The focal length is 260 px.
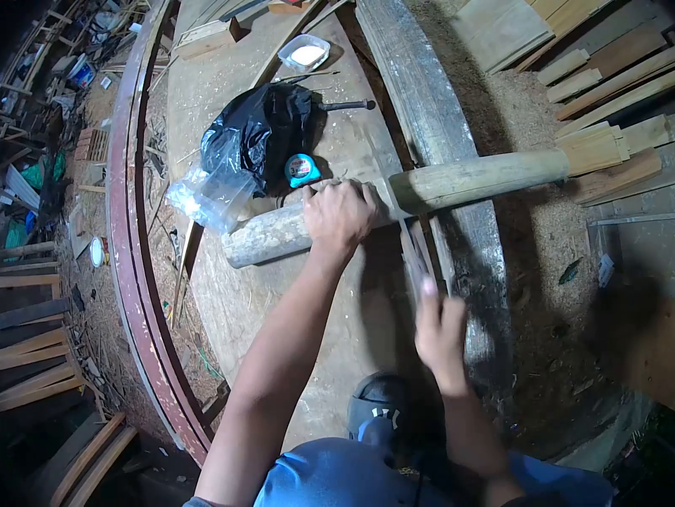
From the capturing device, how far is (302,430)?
0.489 meters

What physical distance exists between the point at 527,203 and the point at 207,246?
1204 mm

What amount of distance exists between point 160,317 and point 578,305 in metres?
1.833

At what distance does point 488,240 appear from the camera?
1.501 ft

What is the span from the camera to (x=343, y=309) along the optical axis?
1.582 ft

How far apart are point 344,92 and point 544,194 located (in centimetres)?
107.5

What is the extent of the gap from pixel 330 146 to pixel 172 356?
65.1cm

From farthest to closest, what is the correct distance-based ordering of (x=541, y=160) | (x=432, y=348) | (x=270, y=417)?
(x=541, y=160) > (x=432, y=348) > (x=270, y=417)

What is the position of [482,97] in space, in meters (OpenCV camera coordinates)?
(0.673, -0.754, 0.933)

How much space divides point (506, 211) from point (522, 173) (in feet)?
2.123

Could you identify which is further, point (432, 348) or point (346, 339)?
point (346, 339)

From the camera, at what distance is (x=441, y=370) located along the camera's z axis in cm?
27.2

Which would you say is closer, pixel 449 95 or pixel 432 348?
pixel 432 348

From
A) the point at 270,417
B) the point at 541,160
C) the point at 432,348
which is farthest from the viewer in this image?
the point at 541,160

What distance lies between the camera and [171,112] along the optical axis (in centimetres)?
49.2

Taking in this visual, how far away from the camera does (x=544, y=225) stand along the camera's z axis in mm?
939

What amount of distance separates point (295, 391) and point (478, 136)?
119.7cm

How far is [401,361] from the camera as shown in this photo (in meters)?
0.477

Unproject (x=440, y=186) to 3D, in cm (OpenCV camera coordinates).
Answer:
(16.6, -10.9, 39.0)

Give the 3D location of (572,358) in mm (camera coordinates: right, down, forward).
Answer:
(1443, 645, 1009)

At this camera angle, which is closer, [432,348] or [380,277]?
[432,348]

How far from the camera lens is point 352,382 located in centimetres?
48.3

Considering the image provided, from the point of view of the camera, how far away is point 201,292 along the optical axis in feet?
1.615
